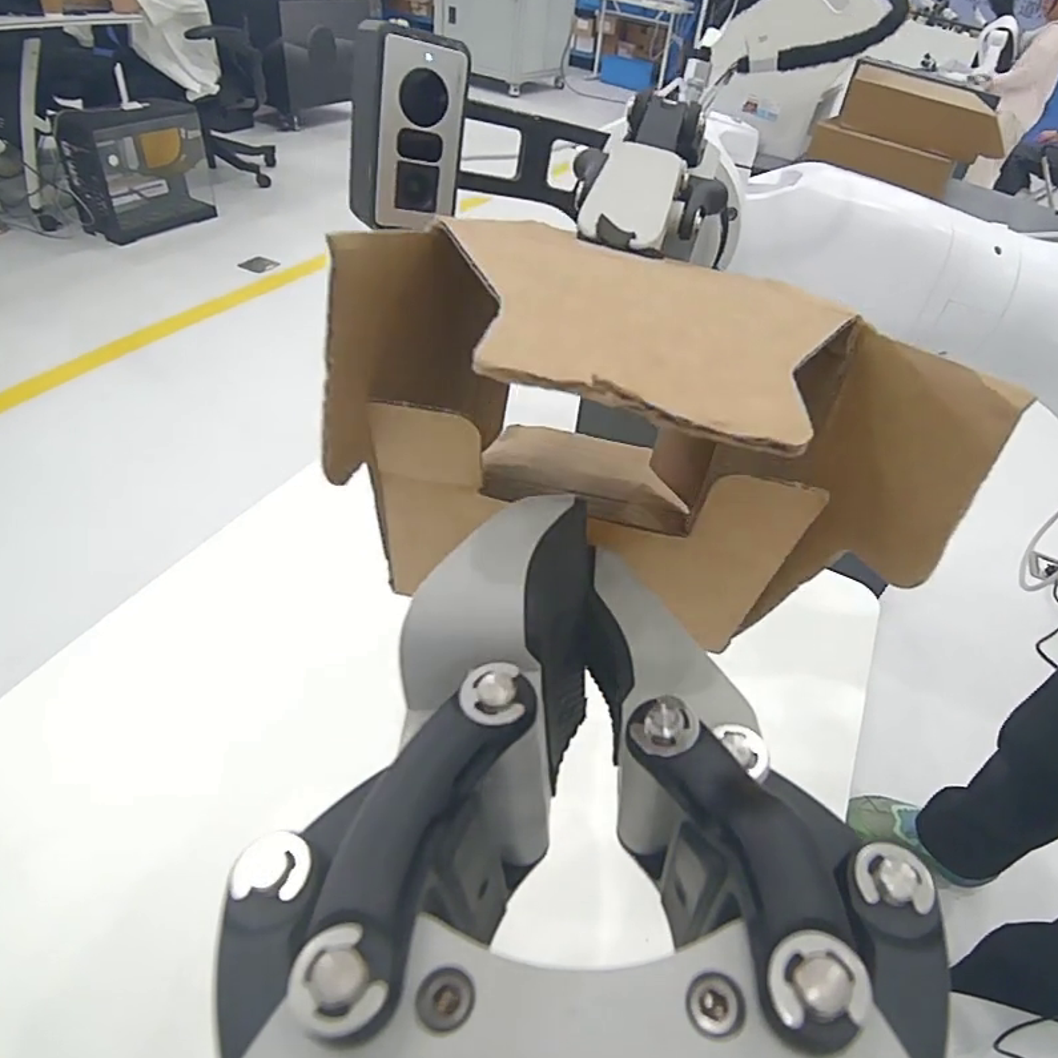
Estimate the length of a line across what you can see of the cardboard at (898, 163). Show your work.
Actual size ~ 21.5 cm
Edge pixels: (810, 137), (949, 179)
Apparent size = sqrt((949 - 810)**2 + (179 - 137)**2) = 145 px
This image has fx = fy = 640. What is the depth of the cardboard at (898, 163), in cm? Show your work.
Depth = focal length * actual size / apparent size = 640 * 21.5 / 145 = 94.9 cm
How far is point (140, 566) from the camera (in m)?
1.37
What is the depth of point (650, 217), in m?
0.16
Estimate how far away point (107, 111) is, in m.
2.19
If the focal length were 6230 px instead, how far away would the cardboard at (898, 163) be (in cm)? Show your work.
Depth = focal length * actual size / apparent size = 6230 * 21.5 / 145 = 923.8 cm
